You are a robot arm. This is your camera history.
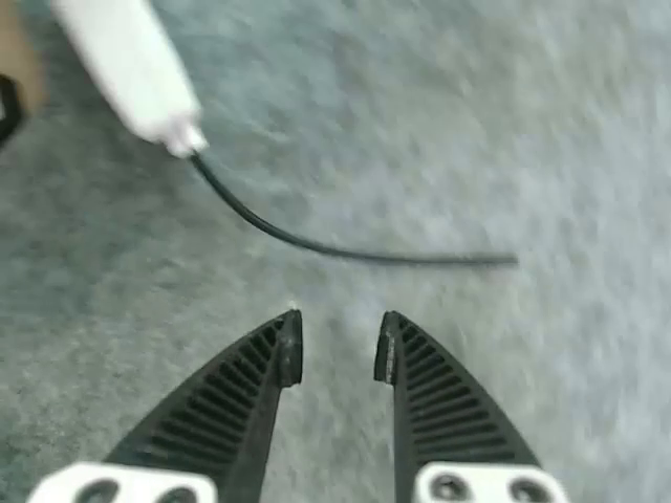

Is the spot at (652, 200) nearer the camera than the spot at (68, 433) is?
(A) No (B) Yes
A
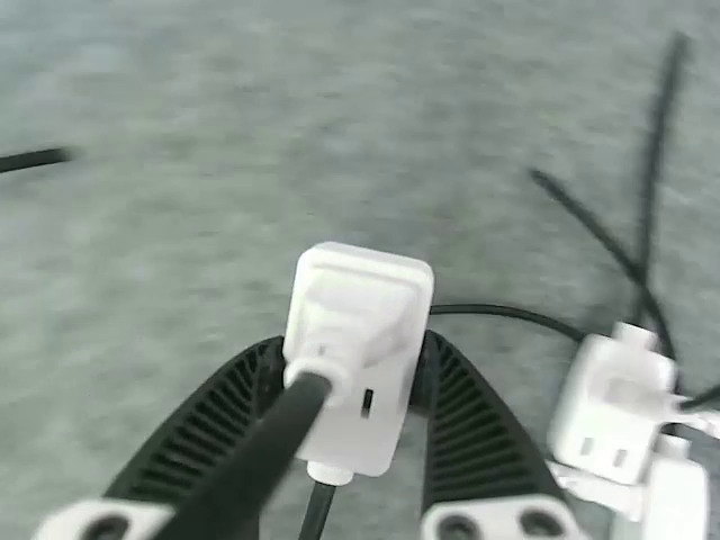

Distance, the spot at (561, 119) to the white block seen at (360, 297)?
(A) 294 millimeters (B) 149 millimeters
B
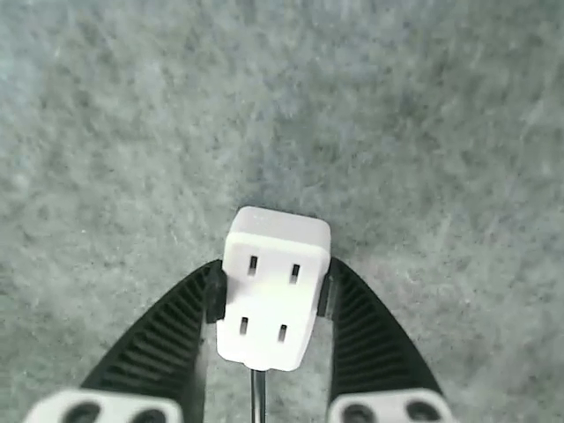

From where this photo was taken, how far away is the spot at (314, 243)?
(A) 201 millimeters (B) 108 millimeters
B
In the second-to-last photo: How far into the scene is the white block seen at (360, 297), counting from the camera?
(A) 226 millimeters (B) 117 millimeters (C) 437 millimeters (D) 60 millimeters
B
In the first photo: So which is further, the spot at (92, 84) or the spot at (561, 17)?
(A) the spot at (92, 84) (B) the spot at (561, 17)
B
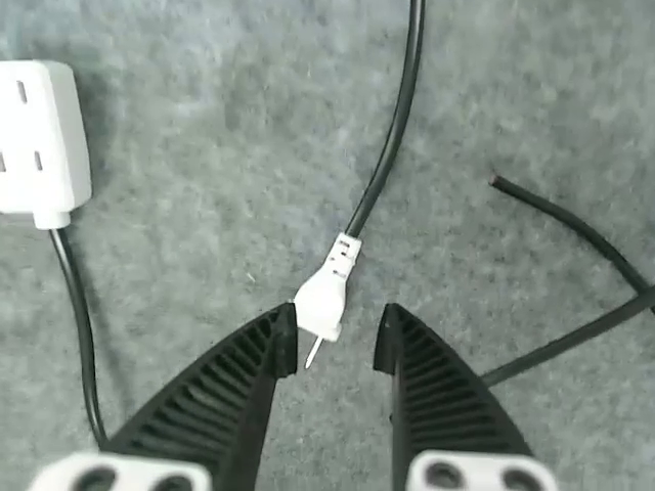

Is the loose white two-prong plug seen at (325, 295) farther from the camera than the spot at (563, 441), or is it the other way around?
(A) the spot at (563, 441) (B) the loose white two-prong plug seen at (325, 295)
A
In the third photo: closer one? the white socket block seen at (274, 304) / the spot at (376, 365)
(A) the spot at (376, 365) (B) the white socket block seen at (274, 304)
A
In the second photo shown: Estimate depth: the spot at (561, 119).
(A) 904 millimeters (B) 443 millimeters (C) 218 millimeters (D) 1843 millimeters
C
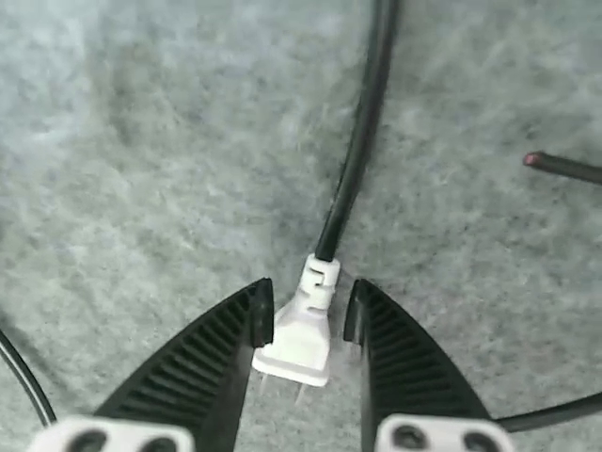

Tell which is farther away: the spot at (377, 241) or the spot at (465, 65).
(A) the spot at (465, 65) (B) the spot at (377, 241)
B
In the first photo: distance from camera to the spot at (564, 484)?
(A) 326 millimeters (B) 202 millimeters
B
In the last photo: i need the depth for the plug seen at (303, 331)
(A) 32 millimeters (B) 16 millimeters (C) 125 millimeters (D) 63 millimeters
C
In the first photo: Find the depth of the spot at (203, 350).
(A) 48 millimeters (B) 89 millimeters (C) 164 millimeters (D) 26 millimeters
C
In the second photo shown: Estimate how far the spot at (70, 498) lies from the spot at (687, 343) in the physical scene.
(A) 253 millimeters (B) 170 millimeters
A
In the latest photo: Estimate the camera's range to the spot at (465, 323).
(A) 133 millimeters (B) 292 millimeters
A
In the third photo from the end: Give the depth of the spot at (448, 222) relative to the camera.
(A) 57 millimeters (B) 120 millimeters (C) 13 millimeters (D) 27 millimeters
B
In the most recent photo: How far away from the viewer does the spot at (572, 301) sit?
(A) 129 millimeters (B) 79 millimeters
A
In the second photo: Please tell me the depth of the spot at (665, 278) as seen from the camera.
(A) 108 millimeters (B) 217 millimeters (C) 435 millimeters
B
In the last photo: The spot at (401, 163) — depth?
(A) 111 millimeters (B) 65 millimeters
A
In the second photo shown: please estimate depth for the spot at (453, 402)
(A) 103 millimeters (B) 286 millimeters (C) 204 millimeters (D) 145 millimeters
A
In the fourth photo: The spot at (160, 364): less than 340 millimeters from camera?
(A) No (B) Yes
B
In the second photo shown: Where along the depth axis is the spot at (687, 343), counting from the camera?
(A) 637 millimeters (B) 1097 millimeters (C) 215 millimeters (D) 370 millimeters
C
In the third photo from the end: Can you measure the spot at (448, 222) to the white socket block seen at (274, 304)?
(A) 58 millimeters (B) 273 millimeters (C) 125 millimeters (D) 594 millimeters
A
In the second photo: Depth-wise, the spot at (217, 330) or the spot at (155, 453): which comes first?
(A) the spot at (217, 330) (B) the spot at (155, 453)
B
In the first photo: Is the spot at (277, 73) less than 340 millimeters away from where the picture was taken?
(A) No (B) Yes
B
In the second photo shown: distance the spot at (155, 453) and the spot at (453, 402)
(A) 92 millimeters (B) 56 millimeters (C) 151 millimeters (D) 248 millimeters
B
